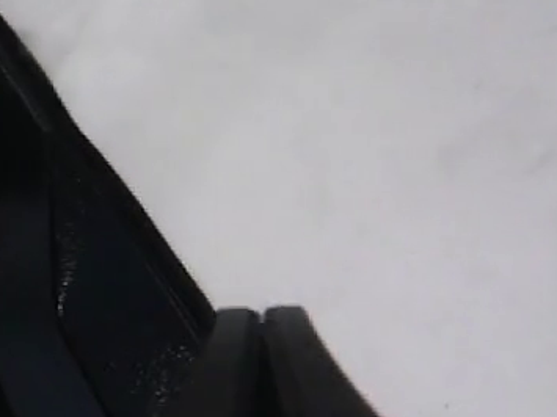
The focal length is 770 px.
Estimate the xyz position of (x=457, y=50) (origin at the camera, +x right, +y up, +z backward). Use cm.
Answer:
(5.0, 4.4, -21.4)

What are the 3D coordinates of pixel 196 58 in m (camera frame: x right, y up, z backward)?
(-0.031, 0.056, -0.286)

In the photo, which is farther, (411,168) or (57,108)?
(57,108)

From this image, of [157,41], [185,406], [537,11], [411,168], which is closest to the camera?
[185,406]

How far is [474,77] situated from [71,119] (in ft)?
0.642

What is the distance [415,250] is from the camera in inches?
9.04

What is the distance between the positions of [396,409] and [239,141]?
104 mm

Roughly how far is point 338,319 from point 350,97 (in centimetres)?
7.1

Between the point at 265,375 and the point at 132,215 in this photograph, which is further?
the point at 132,215

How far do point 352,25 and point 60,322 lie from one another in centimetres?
19.6

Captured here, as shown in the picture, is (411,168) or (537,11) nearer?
(537,11)

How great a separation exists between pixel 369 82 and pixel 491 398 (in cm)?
9.7

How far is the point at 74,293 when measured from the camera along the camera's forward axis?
34.0cm

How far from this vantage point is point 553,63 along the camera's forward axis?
0.197 meters

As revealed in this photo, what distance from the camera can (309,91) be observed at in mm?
251

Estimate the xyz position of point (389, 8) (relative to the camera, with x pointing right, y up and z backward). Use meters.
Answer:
(0.033, 0.060, -0.228)

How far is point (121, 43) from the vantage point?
1.036 ft

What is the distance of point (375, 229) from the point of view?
23.8 centimetres

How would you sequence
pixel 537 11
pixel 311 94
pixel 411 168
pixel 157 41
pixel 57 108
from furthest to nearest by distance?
pixel 57 108 → pixel 157 41 → pixel 311 94 → pixel 411 168 → pixel 537 11

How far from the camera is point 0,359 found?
0.389 m

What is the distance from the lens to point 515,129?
205 mm

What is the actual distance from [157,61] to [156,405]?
0.134 metres

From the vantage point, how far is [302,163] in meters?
0.256
